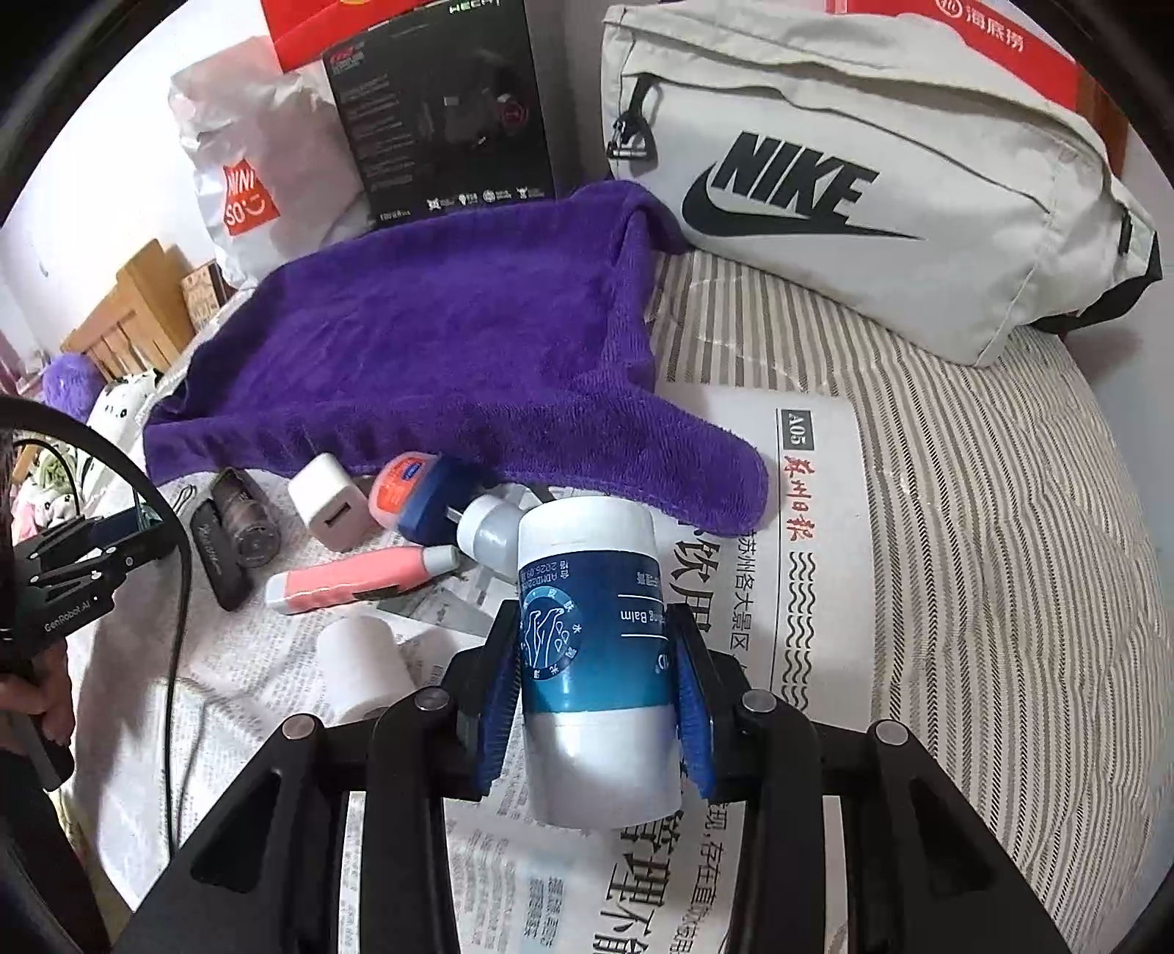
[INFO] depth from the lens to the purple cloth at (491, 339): 8.9 inches
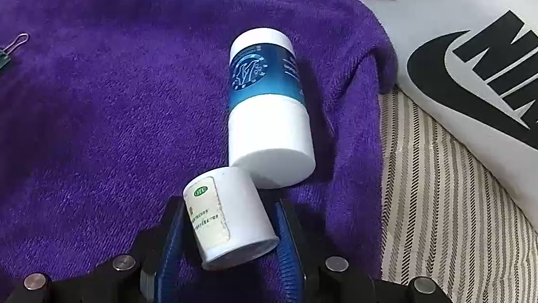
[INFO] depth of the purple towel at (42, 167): 5.4 inches
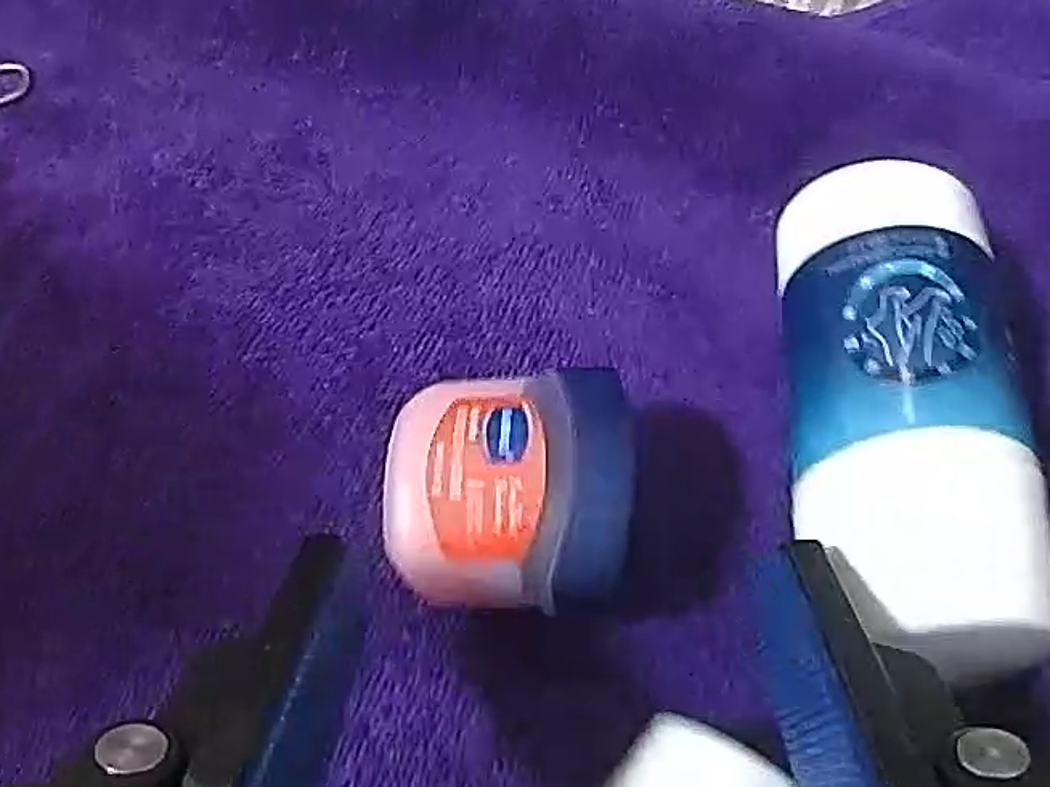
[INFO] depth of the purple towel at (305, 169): 7.7 inches
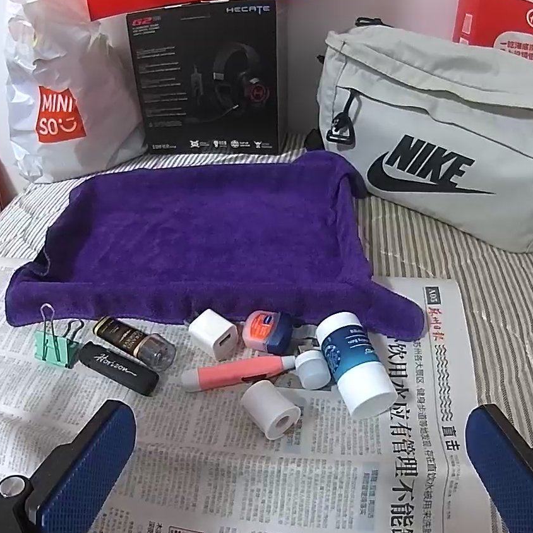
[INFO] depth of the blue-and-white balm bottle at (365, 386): 9.9 inches
